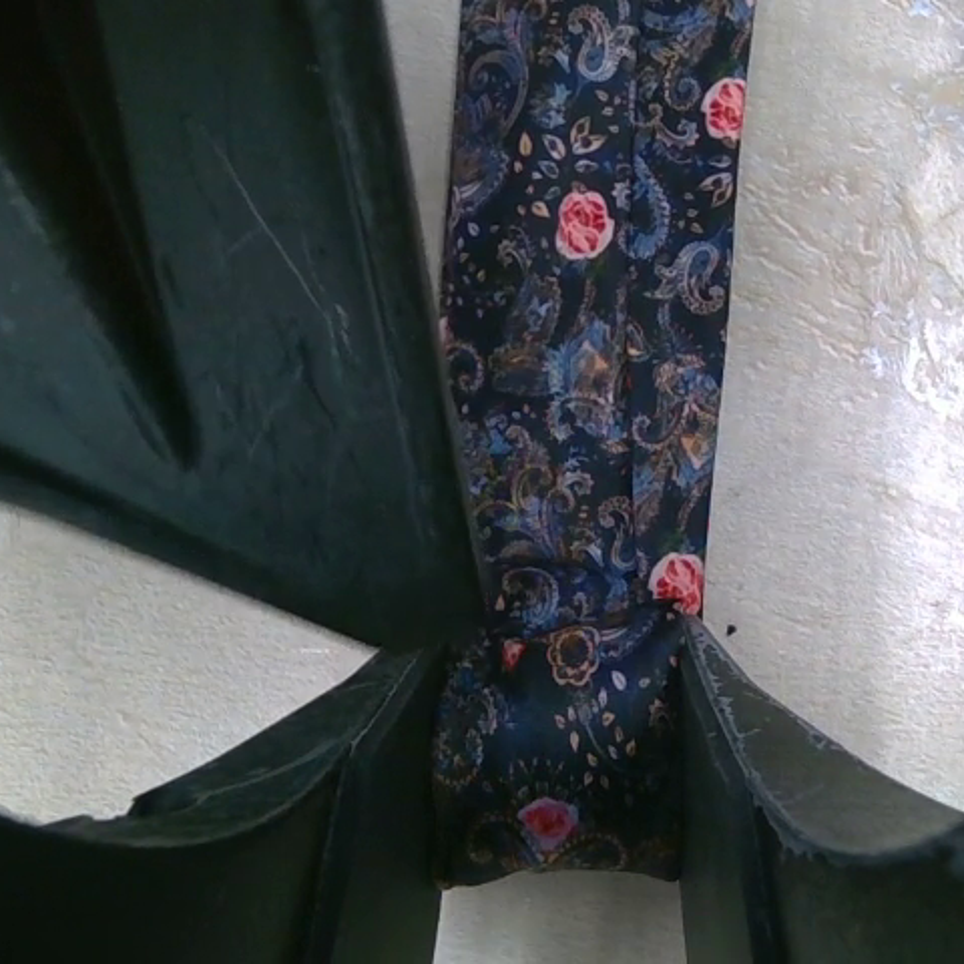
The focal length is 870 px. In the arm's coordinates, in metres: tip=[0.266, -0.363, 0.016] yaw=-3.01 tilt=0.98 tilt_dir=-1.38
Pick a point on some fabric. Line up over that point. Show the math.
Fabric: pixel (601, 81)
Where the gripper would land: (566, 628)
Gap right in the image ~ 0.005 m
Gap up in the image ~ 0.099 m
Image right, in the arm's axes = (cos(yaw), sin(yaw)) = (cos(-3.01), sin(-3.01)) = (-0.991, -0.131)
Image up, in the arm's axes = (-sin(yaw), cos(yaw)) = (0.131, -0.991)
Move = gap right * image right + gap up * image up = 0.005 * (-0.991, -0.131) + 0.099 * (0.131, -0.991) = (0.008, -0.099) m
Goal = tip + move = (0.266, -0.363) + (0.008, -0.099) = (0.274, -0.462) m
Distance to move = sqrt(0.008**2 + (-0.099)**2) = 0.099 m
Lined up before the move (within 0.02 m)? 0.099 >= 0.02, so no
